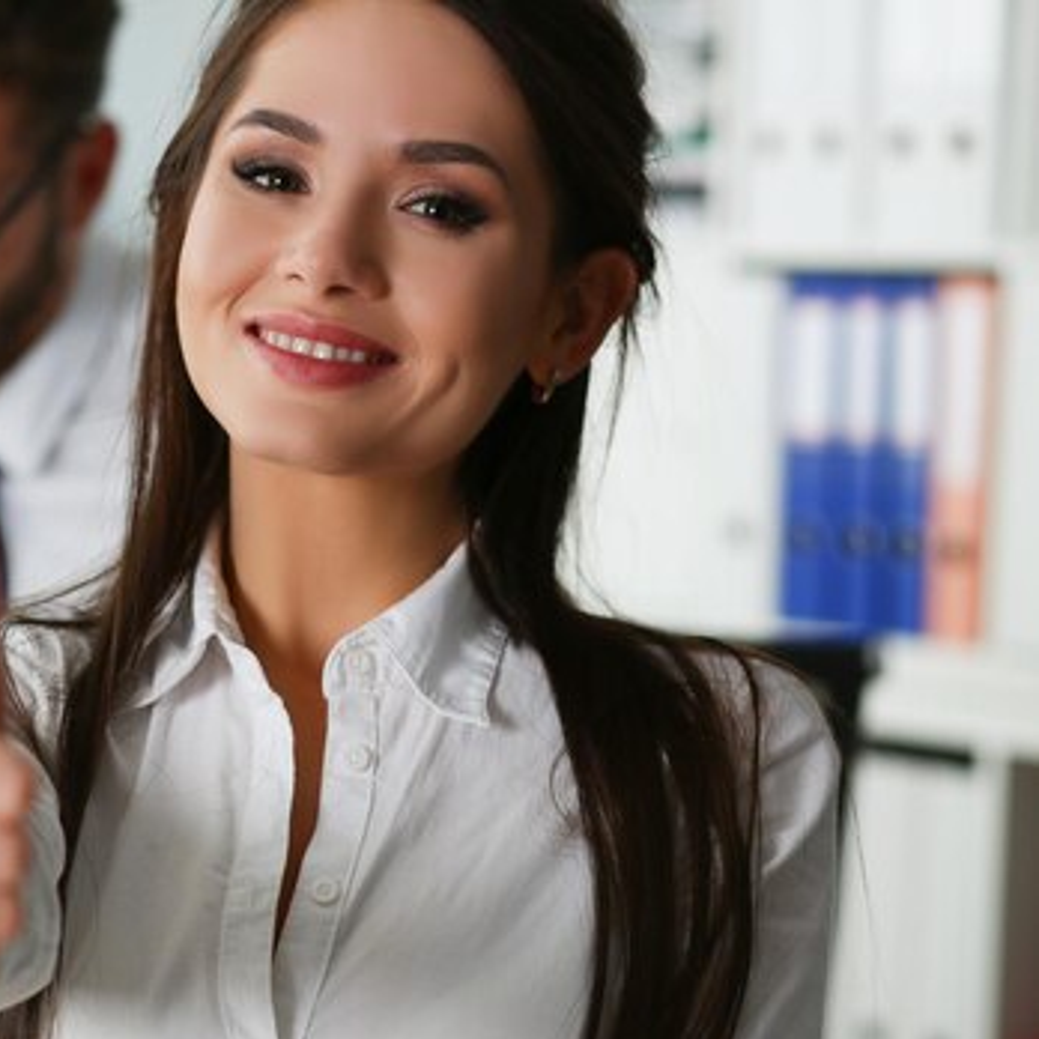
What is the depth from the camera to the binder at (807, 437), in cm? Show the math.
Opposite edges: (807, 295), (807, 622)
Actual size parallel to the image plane ≈ 25.8 cm
Size in the image = 622 - 295 = 327 px
Focal length ≈ 4360 px
Depth = focal length × actual size / size in the image = 4360 × 25.8 / 327 = 344.0 cm
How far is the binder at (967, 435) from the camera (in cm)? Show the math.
Opposite edges: (970, 274), (953, 641)
Actual size parallel to the image plane ≈ 28.1 cm
Size in the image = √((970 - 953)² + (641 - 274)²) = 367 px
Depth = focal length × actual size / size in the image = 4360 × 28.1 / 367 = 333.8 cm
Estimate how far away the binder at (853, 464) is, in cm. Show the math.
Opposite edges: (855, 297), (851, 628)
Actual size parallel to the image plane ≈ 25.8 cm
Size in the image = √((855 - 851)² + (628 - 297)²) = 331 px
Depth = focal length × actual size / size in the image = 4360 × 25.8 / 331 = 339.8 cm
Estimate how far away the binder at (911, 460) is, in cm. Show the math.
Opposite edges: (909, 297), (896, 632)
Actual size parallel to the image plane ≈ 25.9 cm
Size in the image = √((909 - 896)² + (632 - 297)²) = 335 px
Depth = focal length × actual size / size in the image = 4360 × 25.9 / 335 = 337.1 cm
